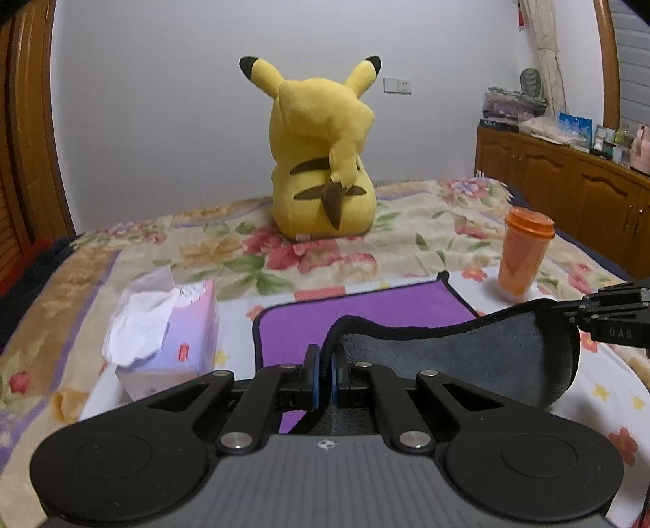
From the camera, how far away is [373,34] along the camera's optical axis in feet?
3.963

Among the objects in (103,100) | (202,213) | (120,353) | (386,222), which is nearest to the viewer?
(120,353)

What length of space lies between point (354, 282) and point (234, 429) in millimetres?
442

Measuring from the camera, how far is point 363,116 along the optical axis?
1.732 feet

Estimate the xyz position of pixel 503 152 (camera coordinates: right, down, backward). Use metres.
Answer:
(1.033, -0.762, -1.447)

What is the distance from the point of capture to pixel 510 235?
1.225 feet

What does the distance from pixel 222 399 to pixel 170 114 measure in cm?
161.4

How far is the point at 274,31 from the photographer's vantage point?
1106mm

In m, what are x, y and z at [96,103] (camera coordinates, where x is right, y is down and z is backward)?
(-1.214, -0.933, -1.021)

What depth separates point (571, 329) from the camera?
195mm

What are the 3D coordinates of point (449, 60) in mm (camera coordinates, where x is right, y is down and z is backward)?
(721, -1319, -1339)

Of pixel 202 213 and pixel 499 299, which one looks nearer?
pixel 499 299

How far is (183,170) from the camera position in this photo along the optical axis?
1374 mm

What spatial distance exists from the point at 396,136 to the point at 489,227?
1.088 metres

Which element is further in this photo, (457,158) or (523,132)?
(457,158)

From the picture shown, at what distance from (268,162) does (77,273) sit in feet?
3.883

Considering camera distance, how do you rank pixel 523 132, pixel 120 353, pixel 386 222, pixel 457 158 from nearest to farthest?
pixel 120 353 < pixel 386 222 < pixel 523 132 < pixel 457 158

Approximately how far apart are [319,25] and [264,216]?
1214 mm

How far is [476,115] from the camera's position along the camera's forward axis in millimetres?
1555

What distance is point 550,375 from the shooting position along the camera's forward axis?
0.199 m

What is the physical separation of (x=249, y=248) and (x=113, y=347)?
43.0 centimetres

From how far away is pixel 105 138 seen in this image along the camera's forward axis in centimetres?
114.1
